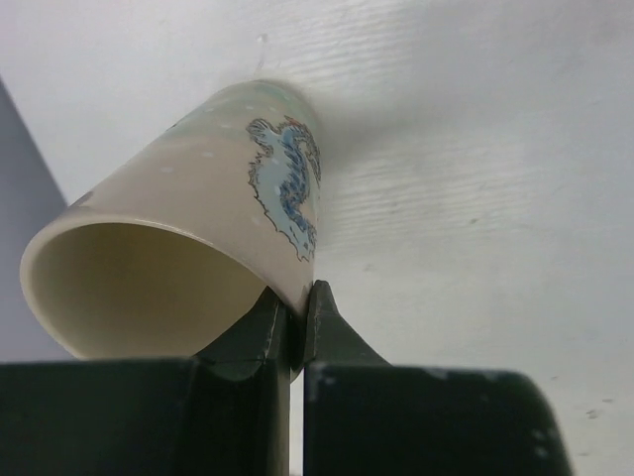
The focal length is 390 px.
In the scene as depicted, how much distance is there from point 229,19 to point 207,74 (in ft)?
0.11

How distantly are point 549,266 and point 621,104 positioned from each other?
9.3 centimetres

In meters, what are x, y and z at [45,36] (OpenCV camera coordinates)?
(-0.170, -0.130, 0.243)

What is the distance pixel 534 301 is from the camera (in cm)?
24.5

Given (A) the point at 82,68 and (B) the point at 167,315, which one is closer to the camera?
(B) the point at 167,315

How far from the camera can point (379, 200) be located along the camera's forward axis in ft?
0.79

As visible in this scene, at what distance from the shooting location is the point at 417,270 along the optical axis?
25.5cm

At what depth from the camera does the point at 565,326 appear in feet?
0.81

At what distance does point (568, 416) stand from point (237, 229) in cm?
29.9

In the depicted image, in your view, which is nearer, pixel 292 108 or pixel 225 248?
pixel 225 248

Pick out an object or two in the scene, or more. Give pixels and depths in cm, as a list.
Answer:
- mug (199,219): 10.2 cm

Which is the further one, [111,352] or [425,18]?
[425,18]

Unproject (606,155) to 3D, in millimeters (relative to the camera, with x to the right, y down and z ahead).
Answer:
(150, -45, 198)

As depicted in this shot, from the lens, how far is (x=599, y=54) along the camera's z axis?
179 millimetres

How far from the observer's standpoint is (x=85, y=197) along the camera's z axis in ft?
0.35

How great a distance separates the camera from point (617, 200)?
0.676ft

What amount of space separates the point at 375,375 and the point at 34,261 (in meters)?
0.11

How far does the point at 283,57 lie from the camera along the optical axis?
0.21 meters
